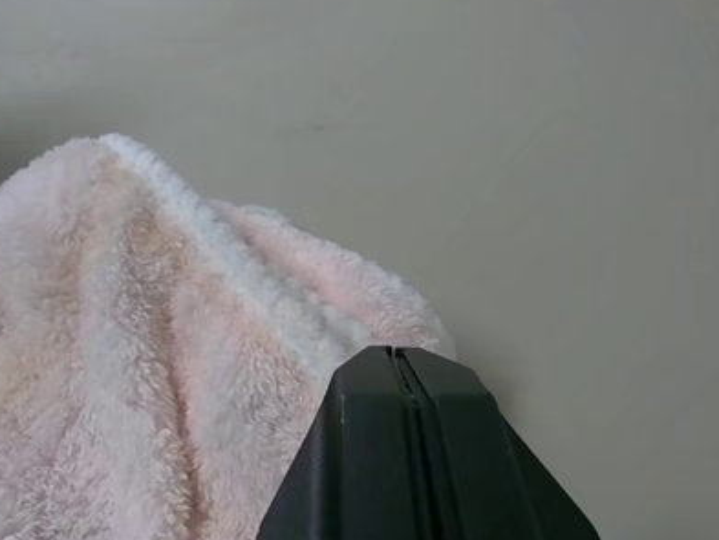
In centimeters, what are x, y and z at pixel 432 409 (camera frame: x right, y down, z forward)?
(0.7, 1.4, 7.4)

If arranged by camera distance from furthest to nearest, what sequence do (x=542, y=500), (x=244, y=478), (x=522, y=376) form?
(x=522, y=376) > (x=244, y=478) > (x=542, y=500)

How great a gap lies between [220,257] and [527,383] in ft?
0.29

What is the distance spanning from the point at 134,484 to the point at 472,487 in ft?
0.27

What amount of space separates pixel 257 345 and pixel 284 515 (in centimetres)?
7.5

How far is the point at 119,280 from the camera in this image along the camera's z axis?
0.16 m

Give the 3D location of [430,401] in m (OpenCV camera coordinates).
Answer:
(0.007, 0.014, 0.075)

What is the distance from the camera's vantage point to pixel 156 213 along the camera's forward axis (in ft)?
0.62

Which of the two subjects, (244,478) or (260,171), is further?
(260,171)

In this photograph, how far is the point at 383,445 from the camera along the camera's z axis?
2.68 inches

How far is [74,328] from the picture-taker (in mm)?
160

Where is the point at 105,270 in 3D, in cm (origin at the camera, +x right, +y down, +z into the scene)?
(-6.0, 0.0, 16.7)

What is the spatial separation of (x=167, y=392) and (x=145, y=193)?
0.07 meters

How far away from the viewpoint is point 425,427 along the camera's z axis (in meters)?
0.07

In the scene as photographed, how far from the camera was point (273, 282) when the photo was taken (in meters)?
0.15

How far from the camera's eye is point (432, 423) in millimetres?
72

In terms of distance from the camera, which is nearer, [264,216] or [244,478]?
[244,478]

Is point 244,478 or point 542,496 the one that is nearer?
point 542,496

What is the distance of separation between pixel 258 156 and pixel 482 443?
207 mm

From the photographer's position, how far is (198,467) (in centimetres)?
12.8

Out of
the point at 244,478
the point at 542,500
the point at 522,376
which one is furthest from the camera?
the point at 522,376

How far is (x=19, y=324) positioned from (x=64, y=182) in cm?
5.1

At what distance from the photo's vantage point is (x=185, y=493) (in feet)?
0.40
